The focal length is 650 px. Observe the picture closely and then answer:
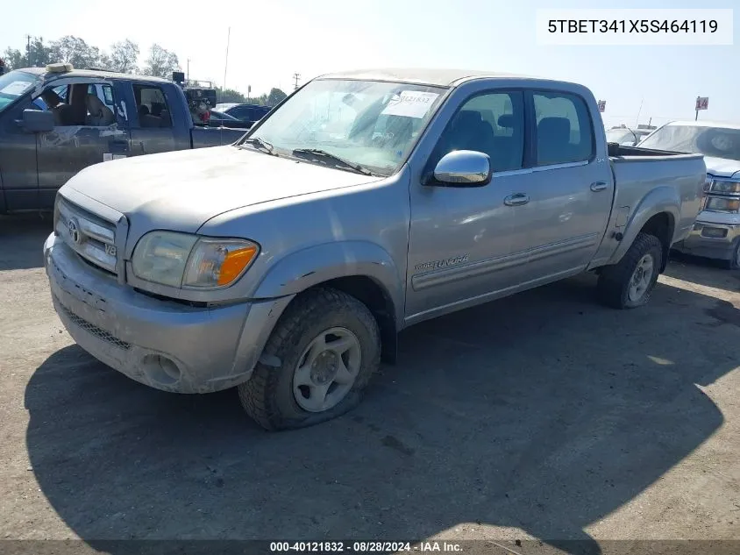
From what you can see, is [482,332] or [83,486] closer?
[83,486]

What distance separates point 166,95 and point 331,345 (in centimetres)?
543

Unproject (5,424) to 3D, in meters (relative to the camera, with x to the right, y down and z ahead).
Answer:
(-1.79, 0.73, 3.22)

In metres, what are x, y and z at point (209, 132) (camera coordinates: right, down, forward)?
(-1.95, -1.75, 7.92)

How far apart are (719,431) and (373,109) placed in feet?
9.29

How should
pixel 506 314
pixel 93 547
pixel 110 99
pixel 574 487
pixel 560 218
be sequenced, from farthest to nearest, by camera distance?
pixel 110 99
pixel 506 314
pixel 560 218
pixel 574 487
pixel 93 547

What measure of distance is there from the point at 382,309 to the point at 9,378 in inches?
84.1

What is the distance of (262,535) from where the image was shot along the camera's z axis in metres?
2.61

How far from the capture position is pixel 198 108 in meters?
11.2

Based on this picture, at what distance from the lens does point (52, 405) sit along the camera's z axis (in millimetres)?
3429

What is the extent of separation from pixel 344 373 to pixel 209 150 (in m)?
1.85

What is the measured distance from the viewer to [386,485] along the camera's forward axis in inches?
118

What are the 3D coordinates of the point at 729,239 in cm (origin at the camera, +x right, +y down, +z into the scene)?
(422, -44, 767)

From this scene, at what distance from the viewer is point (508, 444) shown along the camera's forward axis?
3476 millimetres

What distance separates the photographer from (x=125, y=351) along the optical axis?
300 centimetres

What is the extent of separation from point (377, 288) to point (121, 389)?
60.7 inches

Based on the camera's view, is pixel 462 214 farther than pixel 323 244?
Yes

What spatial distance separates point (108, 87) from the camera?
724 cm

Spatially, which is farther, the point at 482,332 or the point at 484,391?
the point at 482,332

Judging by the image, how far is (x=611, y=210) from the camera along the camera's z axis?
514cm

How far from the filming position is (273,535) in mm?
2614

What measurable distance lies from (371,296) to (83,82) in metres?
5.13

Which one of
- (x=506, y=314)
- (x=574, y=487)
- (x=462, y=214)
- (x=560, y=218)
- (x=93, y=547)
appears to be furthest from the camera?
(x=506, y=314)
